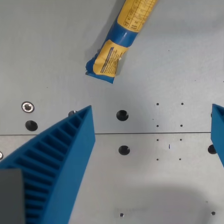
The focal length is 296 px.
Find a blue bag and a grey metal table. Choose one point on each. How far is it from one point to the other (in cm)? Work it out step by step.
Blue bag: pixel (125, 31), depth ≈ 35.6 cm
Grey metal table: pixel (192, 62), depth ≈ 41.1 cm
Offset in the image plane ≈ 9.2 cm
Depth offset = 41.1 − 35.6 = 5.5 cm
Distance = √(offset in the image plane² + depth offset²) = √(9.2² + 5.5²) = 10.7 cm
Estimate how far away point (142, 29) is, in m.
0.39
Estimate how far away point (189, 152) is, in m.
0.48
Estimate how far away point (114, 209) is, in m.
0.53
